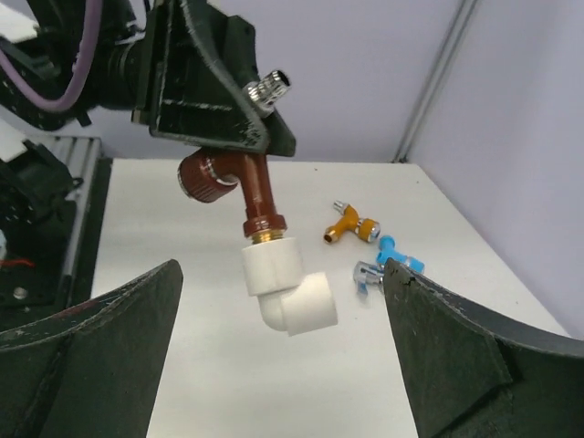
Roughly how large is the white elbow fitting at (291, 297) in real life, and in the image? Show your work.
Actual size ≈ 5.6 cm
Endpoints: (277, 240), (300, 333)
Size in pixels = sqrt((300 - 277)^2 + (333 - 240)^2) = 96 px
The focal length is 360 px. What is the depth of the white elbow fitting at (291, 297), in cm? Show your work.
Depth = focal length * actual size / size in pixels = 360 * 5.6 / 96 = 21.0 cm
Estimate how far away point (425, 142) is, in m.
0.884
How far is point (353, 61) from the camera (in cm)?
76.3
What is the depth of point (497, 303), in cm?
59.2
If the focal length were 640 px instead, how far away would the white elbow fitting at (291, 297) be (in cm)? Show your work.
Depth = focal length * actual size / size in pixels = 640 * 5.6 / 96 = 37.3 cm
